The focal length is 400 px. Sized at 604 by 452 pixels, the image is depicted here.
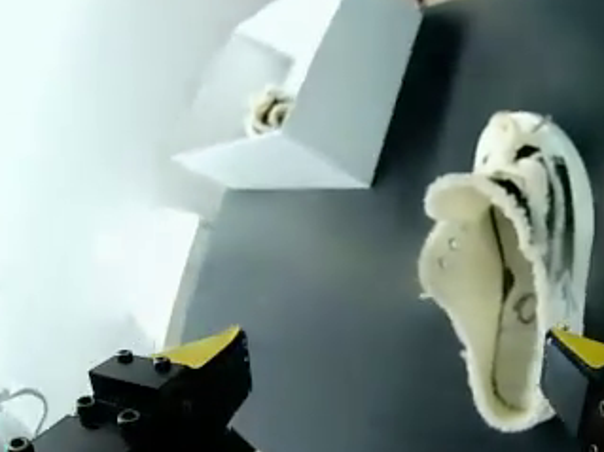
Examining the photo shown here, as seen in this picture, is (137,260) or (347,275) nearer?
(347,275)

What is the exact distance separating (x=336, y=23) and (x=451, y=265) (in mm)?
317

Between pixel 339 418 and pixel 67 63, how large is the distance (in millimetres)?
1506

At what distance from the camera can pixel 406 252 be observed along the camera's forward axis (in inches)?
15.98

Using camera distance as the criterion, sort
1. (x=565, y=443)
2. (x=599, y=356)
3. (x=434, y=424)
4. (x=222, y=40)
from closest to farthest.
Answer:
(x=599, y=356), (x=565, y=443), (x=434, y=424), (x=222, y=40)

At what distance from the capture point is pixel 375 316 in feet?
1.34

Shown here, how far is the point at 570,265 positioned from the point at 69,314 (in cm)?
161.3

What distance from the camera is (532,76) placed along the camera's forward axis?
0.35 meters

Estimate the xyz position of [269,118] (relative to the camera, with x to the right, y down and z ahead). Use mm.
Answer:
(-54, -166, 613)

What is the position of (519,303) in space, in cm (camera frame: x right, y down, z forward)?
(16.8, 6.5, 27.9)

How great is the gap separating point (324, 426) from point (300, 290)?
0.18 meters

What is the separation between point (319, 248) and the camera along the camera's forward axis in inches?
20.41

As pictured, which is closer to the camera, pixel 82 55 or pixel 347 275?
pixel 347 275

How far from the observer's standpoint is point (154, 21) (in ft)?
4.59

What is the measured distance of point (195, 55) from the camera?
1525 mm

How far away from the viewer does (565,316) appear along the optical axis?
0.22 meters

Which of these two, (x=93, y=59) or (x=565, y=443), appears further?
(x=93, y=59)

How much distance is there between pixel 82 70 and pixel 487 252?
153.7cm

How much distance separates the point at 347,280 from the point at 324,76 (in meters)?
0.23

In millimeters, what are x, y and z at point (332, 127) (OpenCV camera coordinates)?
(32, -110, 439)

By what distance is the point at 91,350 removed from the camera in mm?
1405

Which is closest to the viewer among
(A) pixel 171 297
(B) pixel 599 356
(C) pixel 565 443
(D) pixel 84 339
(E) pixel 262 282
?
(B) pixel 599 356

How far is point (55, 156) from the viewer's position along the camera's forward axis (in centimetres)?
128.8
